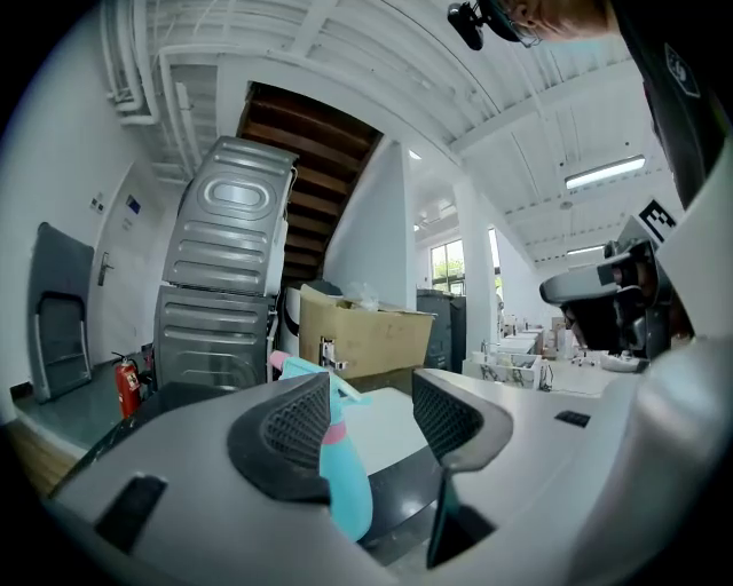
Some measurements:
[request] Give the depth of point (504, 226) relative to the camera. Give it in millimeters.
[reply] Point (504, 226) sits about 2498mm away.
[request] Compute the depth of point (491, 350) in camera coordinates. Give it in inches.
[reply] Looks like 40.7in.
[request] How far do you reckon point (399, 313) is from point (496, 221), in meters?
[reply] Somewhere around 2.913m.
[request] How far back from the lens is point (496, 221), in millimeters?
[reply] Roughly 2406mm.
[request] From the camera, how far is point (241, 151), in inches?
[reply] The depth is 24.6in.
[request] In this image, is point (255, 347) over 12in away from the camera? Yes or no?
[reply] yes
